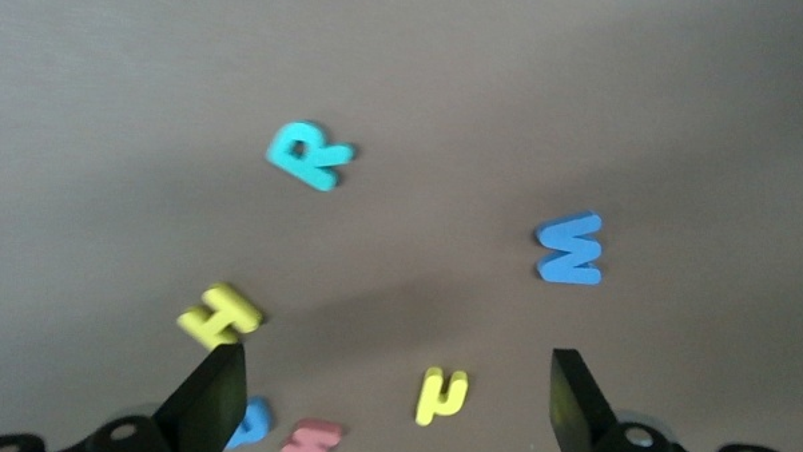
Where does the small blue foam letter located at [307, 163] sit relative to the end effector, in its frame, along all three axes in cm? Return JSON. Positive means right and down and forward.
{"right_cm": -5.0, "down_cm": -6.1, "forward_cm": 9.2}
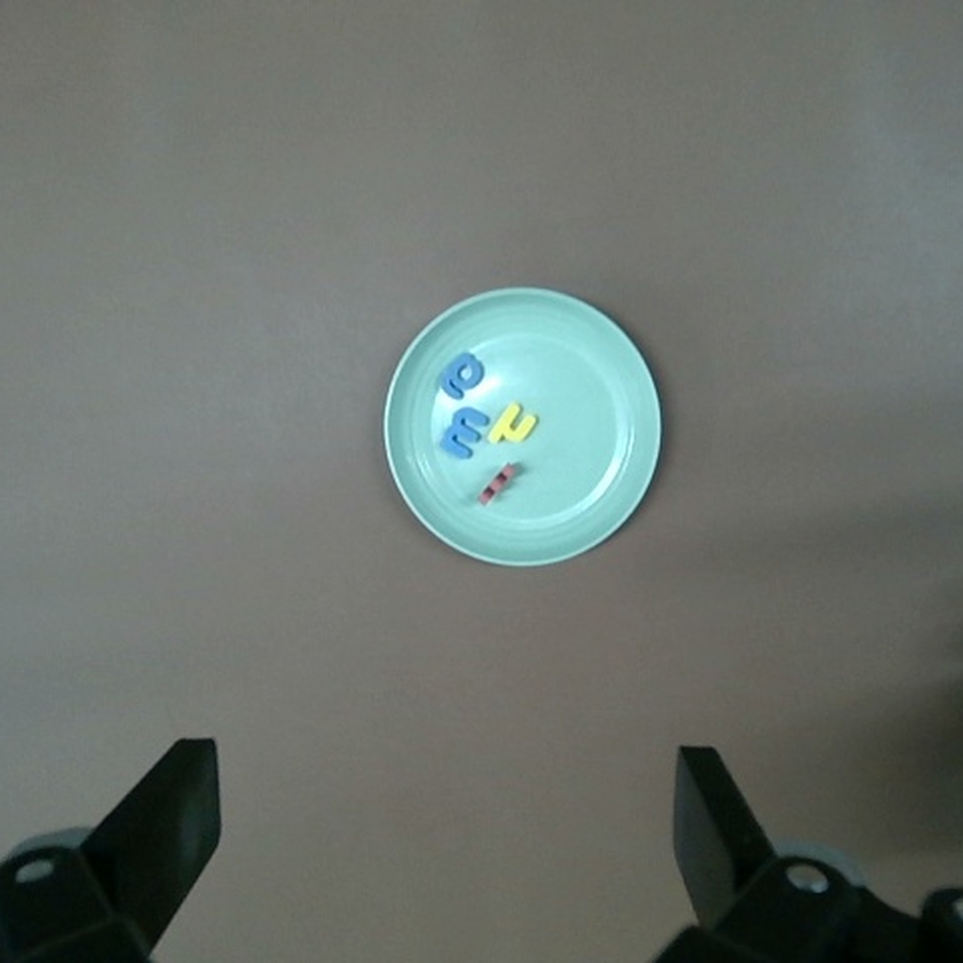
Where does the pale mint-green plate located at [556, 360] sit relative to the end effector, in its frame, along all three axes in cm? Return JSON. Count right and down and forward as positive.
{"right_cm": 5.3, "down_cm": -12.1, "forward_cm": 41.9}
